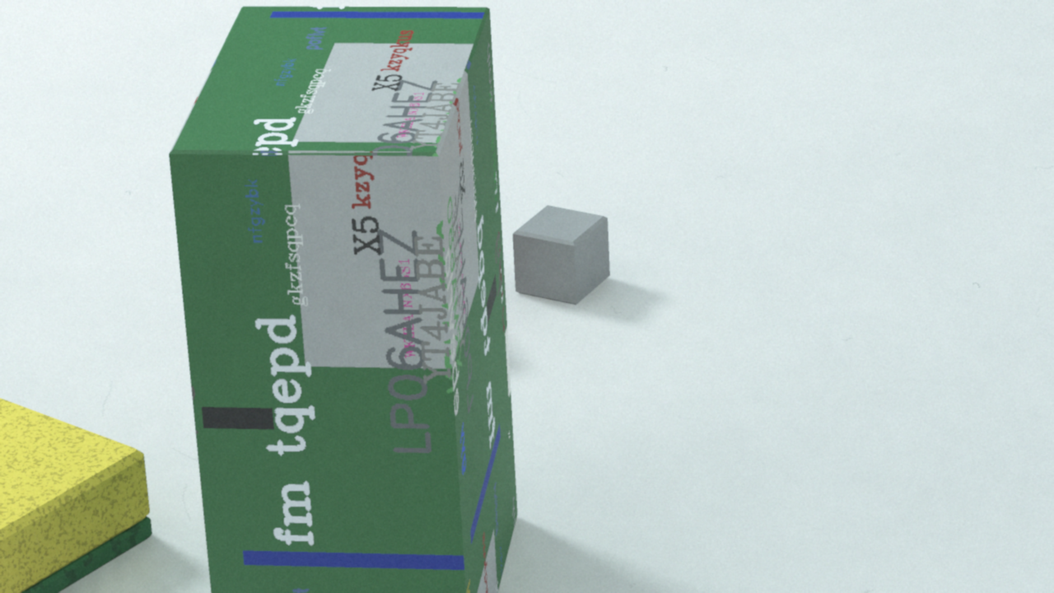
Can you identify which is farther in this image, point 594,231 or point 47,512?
point 594,231

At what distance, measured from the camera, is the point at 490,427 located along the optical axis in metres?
1.020

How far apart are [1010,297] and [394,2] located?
1.084ft

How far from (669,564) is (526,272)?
0.566 ft

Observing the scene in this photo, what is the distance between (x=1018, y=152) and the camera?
1280 mm

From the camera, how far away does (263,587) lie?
98.7 cm

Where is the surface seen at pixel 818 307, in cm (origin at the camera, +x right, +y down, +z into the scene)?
(9.0, 0.3, 118.4)

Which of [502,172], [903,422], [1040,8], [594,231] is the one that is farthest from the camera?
[1040,8]

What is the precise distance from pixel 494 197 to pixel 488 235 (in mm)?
14

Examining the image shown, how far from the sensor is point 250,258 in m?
0.944

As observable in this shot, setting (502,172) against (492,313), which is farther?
(502,172)

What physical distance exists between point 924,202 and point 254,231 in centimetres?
36.5

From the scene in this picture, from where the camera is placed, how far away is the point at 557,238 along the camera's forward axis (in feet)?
3.893

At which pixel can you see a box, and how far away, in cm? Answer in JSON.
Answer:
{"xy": [348, 303], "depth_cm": 94.7}

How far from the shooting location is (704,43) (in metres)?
1.376

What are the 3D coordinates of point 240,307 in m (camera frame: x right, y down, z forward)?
(-0.071, 0.003, 0.951)

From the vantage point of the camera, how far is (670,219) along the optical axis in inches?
49.06

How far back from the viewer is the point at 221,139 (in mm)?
939
